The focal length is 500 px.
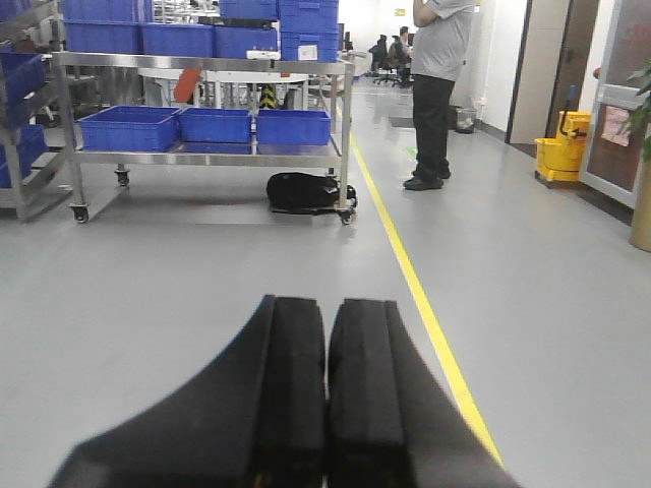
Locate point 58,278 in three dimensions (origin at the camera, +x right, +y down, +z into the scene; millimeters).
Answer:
(-1043, 230, 2071)

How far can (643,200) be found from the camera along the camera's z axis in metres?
2.589

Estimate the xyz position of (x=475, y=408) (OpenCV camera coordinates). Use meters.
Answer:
(0.457, 0.526, 1.427)

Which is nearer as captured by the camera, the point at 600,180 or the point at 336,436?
the point at 336,436

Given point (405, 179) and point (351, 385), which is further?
point (405, 179)

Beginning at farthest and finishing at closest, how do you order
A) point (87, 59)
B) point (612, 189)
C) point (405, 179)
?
1. point (405, 179)
2. point (612, 189)
3. point (87, 59)

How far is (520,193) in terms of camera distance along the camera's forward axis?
11.390 ft

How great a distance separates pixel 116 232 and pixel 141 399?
51.80 inches

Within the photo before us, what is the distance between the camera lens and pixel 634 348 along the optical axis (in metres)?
1.745

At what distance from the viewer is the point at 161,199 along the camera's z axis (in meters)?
3.026

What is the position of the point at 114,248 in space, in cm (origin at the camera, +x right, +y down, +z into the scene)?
(-92.6, 12.4, 235.2)

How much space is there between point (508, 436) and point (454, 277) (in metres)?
0.942

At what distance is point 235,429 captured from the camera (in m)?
0.070

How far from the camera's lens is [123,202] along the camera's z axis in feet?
9.640

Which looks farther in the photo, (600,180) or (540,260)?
(600,180)

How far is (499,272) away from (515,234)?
1.811 ft

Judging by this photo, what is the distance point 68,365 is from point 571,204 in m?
3.036

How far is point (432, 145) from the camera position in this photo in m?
3.428

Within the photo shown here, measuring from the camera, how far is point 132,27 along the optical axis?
2.407 metres

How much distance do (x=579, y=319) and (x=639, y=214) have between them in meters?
1.066

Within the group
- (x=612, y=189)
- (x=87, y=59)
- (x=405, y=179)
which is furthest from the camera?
(x=405, y=179)

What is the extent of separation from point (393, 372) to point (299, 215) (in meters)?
2.786

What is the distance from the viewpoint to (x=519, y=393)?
1.492 meters
